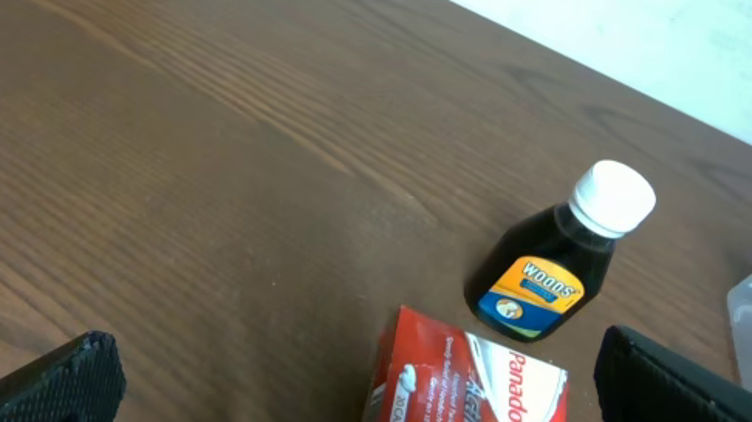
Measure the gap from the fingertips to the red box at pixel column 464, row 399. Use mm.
142 millimeters
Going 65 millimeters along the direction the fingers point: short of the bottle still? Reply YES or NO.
YES
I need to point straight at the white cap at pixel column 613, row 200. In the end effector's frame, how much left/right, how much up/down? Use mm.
right: 114 millimeters, down: 30 millimeters
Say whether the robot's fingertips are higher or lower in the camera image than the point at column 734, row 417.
higher
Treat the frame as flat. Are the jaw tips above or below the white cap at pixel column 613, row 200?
below
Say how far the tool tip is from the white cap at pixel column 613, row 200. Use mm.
166 millimeters
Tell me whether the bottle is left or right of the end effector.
right
